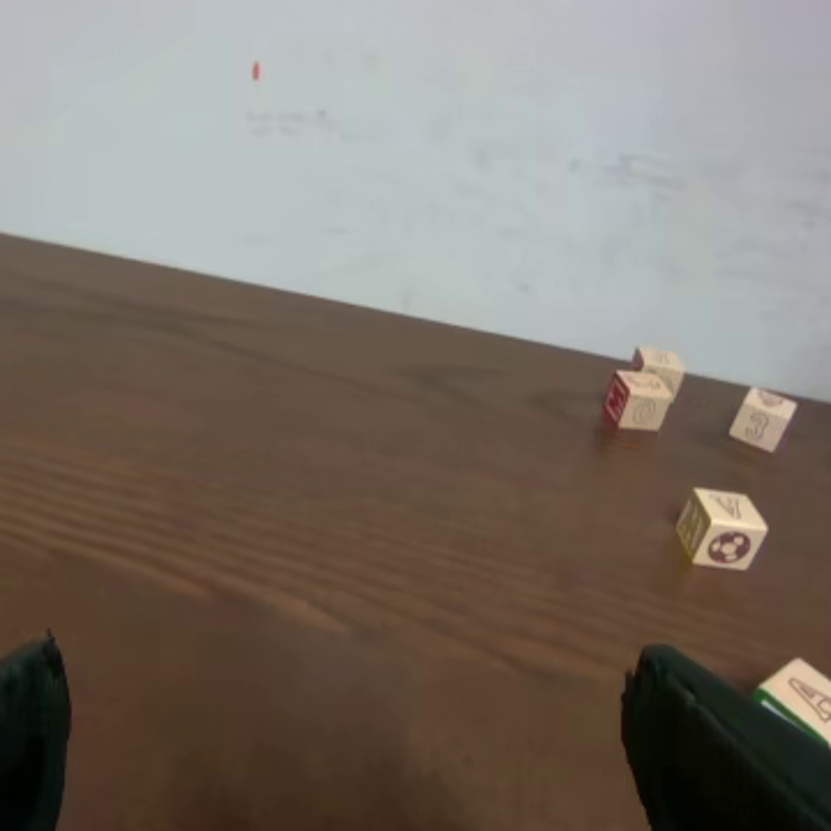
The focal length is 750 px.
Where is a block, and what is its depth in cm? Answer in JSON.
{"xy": [721, 522], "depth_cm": 37.9}
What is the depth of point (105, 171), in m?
0.609
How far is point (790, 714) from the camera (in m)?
0.282
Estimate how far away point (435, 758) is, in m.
0.278
